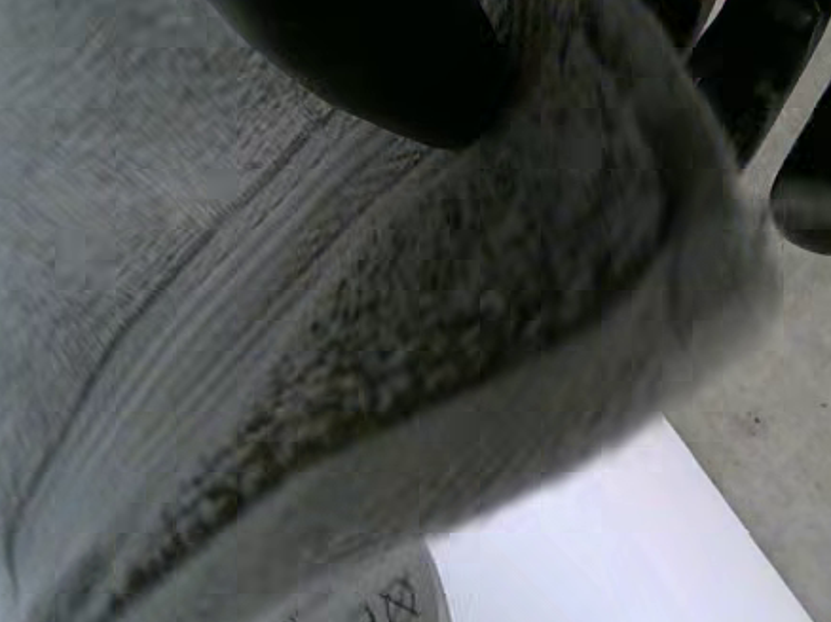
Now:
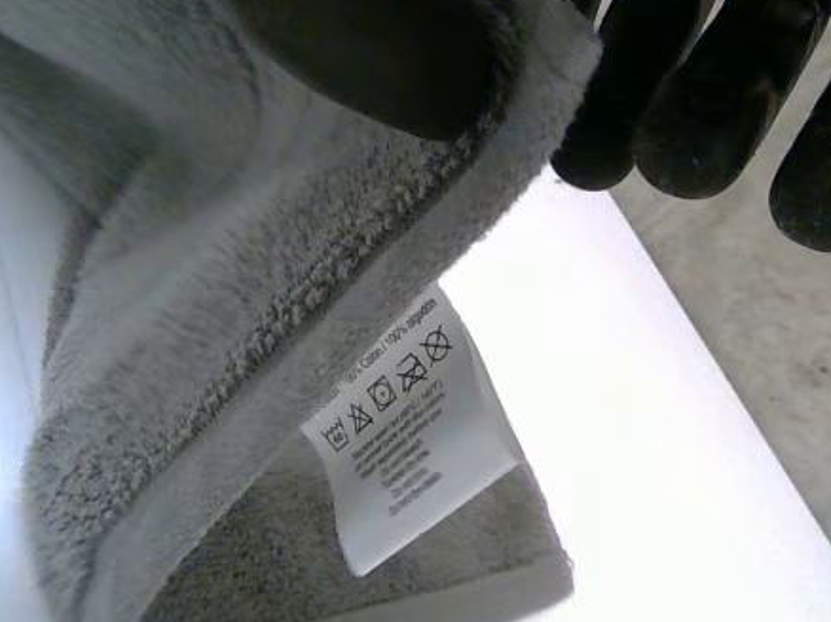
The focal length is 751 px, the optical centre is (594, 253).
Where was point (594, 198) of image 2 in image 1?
hidden
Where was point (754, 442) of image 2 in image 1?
[703, 490]
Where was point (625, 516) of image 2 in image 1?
[577, 586]
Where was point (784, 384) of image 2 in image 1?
[726, 434]
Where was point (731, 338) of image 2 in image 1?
[678, 397]
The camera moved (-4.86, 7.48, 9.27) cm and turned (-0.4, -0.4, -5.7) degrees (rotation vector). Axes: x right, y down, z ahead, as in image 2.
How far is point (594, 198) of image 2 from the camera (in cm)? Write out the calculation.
Same point in image 1: hidden, so can't triangulate
Estimated depth ≈ 72.2 cm
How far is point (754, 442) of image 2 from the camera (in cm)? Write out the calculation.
Same point in image 1: (703, 490)
Lens distortion: small
Corrected for the turn = (703, 490) rotated by (0.4, 0.4, 5.7) degrees = (684, 494)
Parallax in x = 684 - 754 = -70 px
Pixels from centre = 684 - 594 = 90 px
Depth = (focal length * move right - pixels from centre * move ahead) / parallax = (751 * (-4.86) - 90 * 9.27) / (-70) = (-3649.86 - 834.3) / (-70) = -4484.16 / (-70) = 64.1 cm
